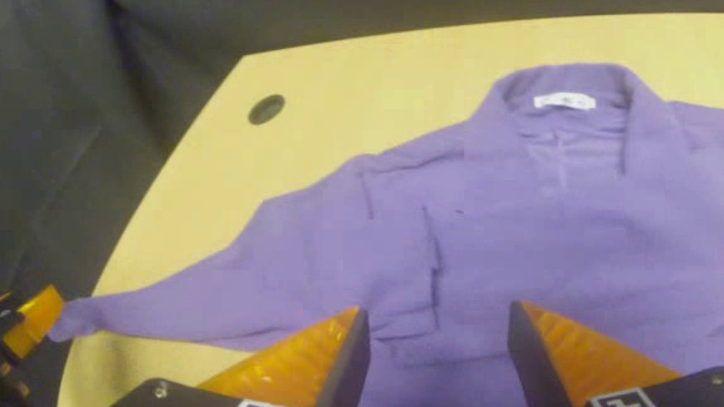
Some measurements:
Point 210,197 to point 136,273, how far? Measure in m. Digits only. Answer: 0.149
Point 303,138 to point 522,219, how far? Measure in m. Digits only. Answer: 0.279
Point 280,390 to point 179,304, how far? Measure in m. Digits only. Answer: 0.309
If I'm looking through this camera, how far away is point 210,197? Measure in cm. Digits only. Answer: 46.6
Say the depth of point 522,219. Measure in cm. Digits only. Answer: 27.2
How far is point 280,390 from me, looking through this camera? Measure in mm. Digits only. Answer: 99
